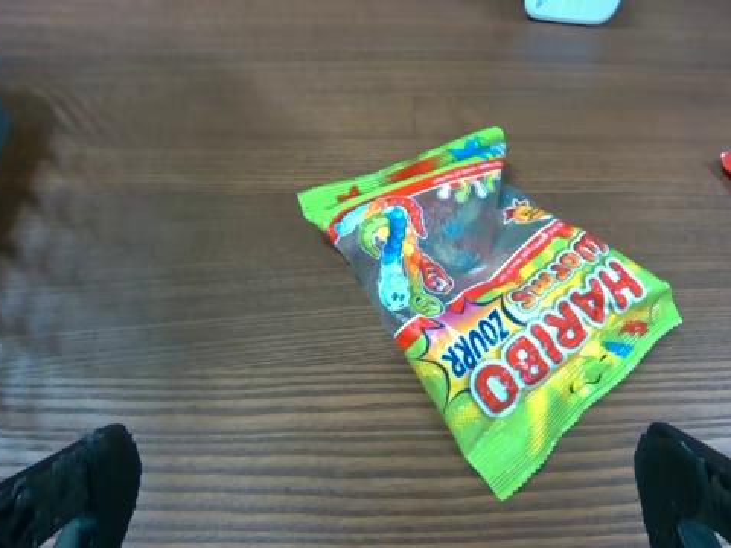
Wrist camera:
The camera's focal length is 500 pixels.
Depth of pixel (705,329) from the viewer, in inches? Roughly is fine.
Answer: About 11 in from the camera.
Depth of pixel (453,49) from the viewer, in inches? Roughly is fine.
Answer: About 16 in from the camera.
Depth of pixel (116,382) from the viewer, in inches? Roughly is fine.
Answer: About 9 in from the camera.
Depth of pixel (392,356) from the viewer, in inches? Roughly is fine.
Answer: About 10 in from the camera.
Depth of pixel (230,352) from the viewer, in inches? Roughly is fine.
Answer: About 10 in from the camera.
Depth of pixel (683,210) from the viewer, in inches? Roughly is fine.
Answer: About 13 in from the camera.
